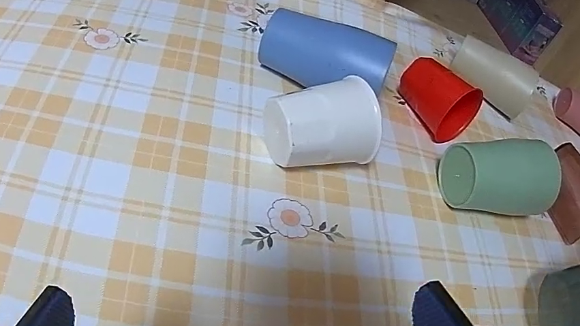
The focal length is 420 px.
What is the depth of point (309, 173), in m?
0.31
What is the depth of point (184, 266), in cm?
23.9
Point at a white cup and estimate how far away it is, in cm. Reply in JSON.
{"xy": [324, 124], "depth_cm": 27.2}
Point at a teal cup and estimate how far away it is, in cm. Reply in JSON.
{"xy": [510, 176], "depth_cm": 29.3}
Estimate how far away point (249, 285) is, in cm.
24.2
